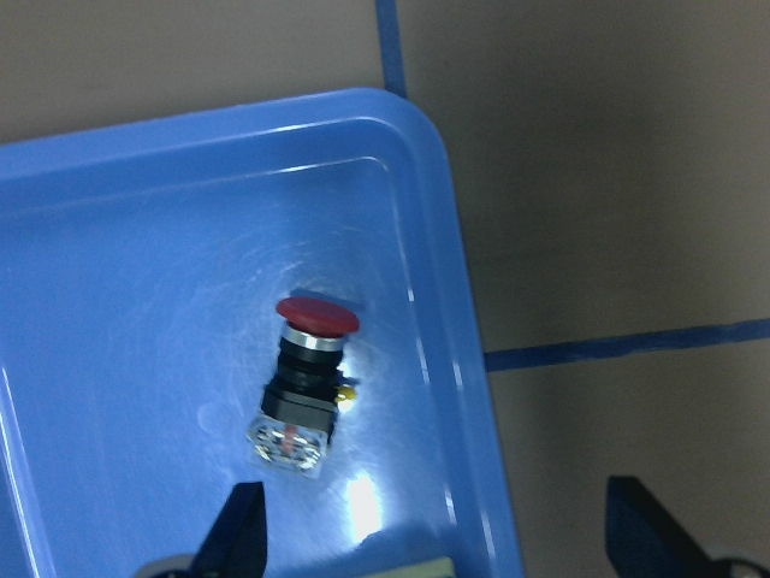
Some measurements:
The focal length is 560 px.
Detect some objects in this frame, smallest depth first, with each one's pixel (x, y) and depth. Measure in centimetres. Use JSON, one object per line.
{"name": "red emergency stop button", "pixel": [317, 317], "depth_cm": 24.4}
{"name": "blue plastic tray", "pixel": [144, 266], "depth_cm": 26.8}

